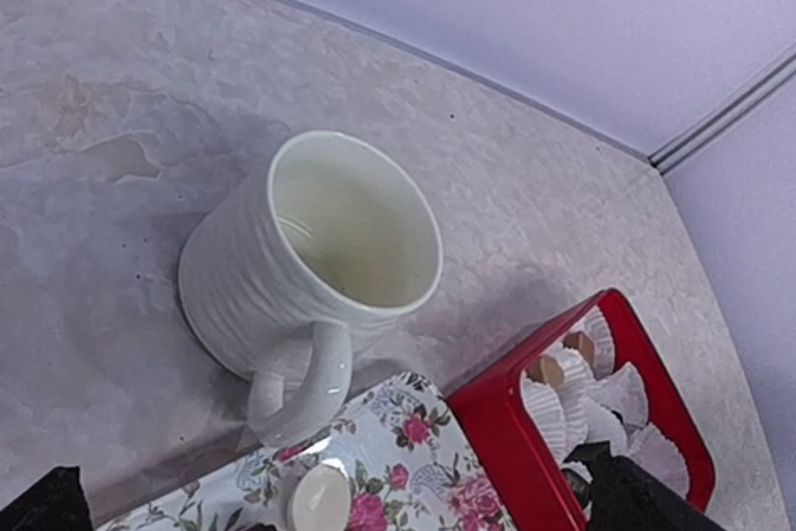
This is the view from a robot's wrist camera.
Input: Which way in the image should the gripper move, vertically, to close in on the floral tray near <425, 501>? Select up or down.
A: up B: down
Output: B
Input: Compared with the unfilled white paper liner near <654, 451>, which side is the red tray near <504, 436> on in the image, left or right?
A: left B: right
Output: A
Input: Quick question: if the gripper goes left, does it move away from the floral tray near <425, 501>?
A: No B: Yes
Output: B
